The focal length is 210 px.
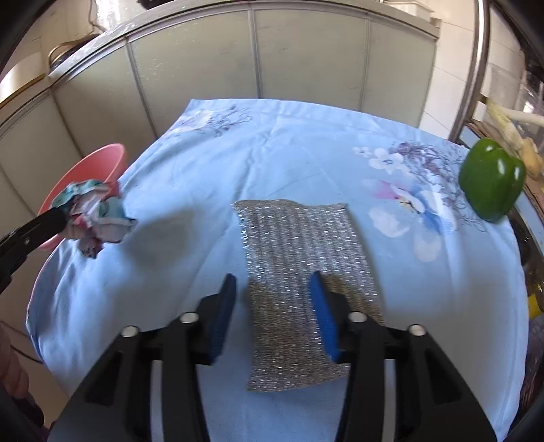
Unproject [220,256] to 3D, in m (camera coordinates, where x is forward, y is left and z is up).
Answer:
(0.150, 0.038, -0.023)

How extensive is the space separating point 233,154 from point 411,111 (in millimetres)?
951

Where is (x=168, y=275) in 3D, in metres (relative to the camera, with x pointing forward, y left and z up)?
(0.140, 0.078, -0.038)

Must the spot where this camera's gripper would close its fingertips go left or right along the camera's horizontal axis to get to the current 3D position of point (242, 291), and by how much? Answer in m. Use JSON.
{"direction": "left", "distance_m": 0.021}

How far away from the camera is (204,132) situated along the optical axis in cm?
25.5

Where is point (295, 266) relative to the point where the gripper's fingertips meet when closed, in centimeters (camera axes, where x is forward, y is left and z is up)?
(0.8, -1.4, 0.9)

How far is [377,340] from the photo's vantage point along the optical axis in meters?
0.062

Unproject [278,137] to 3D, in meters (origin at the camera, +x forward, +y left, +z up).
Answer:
(0.239, -0.007, 0.106)

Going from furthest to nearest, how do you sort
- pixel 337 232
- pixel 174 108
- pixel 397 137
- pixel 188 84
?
1. pixel 174 108
2. pixel 188 84
3. pixel 397 137
4. pixel 337 232

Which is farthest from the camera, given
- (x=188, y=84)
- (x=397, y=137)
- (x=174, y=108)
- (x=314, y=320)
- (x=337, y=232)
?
(x=174, y=108)

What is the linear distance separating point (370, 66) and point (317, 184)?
0.733m

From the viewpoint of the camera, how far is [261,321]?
117 mm

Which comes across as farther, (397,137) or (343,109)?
(343,109)

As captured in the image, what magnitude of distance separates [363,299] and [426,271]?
0.209 feet

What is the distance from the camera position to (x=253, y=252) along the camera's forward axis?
0.143 metres

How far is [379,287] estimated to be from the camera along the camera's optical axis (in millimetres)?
129

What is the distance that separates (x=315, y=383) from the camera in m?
0.090

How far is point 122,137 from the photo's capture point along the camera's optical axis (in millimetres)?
601

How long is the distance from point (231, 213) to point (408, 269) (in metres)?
0.151

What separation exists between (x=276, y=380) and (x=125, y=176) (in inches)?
10.45

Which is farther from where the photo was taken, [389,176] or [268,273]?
[389,176]

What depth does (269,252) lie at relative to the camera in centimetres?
14.3

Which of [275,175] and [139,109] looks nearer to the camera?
[275,175]

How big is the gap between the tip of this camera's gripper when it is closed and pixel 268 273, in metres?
0.008

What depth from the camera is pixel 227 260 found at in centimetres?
14.8

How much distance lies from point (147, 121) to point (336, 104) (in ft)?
2.314

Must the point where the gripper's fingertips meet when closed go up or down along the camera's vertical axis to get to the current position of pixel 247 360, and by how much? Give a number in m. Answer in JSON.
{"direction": "down", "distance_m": 0.044}
